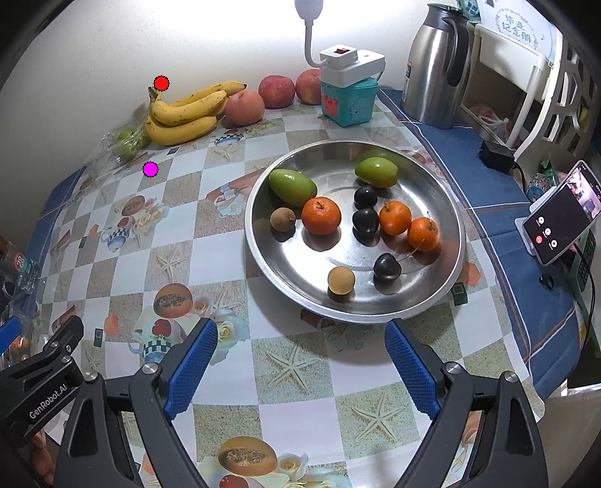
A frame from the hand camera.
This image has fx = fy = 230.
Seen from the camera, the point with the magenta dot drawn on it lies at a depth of 335 mm.
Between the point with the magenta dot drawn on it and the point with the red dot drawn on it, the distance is 244 mm.
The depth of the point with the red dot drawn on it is 342 mm.
